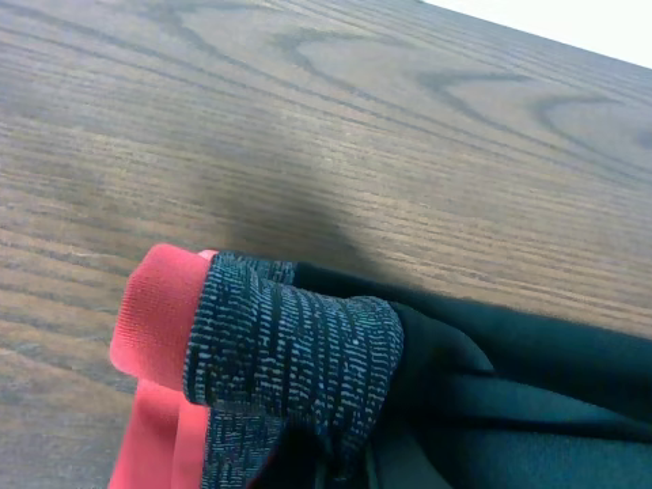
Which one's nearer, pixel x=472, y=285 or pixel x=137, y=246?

Looks like pixel x=137, y=246.

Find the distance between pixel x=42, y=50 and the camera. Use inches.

Looks like 10.2 inches.

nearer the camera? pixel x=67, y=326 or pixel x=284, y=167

I'd say pixel x=67, y=326.

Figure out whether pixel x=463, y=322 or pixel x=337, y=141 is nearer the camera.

pixel x=463, y=322

